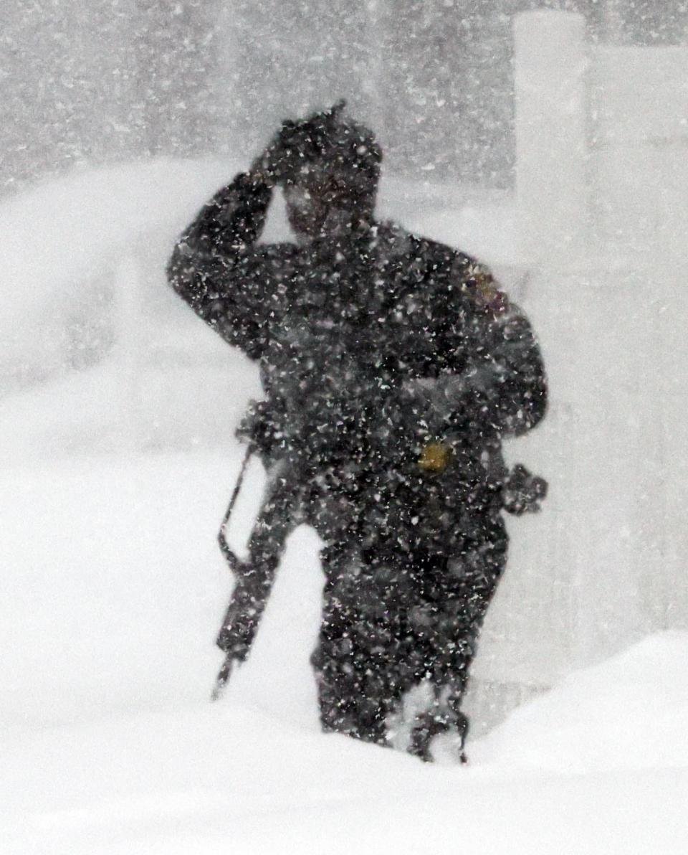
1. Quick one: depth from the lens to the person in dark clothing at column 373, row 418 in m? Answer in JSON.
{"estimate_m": 3.91}
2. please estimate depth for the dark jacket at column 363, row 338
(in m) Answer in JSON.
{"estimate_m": 3.88}
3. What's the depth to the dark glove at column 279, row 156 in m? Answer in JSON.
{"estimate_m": 3.97}
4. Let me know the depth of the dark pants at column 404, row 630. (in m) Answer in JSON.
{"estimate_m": 3.92}
